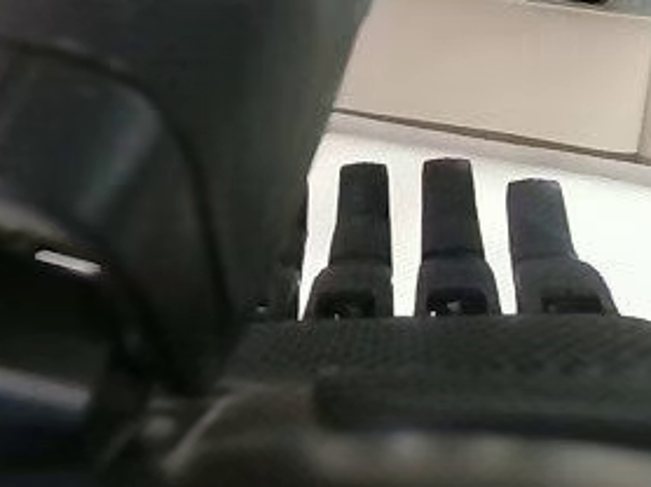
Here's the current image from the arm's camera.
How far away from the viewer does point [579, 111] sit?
roughly 34.5 cm
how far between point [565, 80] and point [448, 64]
roughly 5.9 cm
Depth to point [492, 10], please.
roughly 34.4 cm
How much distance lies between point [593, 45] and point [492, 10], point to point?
roughly 5.3 cm
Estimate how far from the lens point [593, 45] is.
roughly 33.6 cm
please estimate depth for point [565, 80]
roughly 34.2 cm
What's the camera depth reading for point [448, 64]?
roughly 35.3 cm
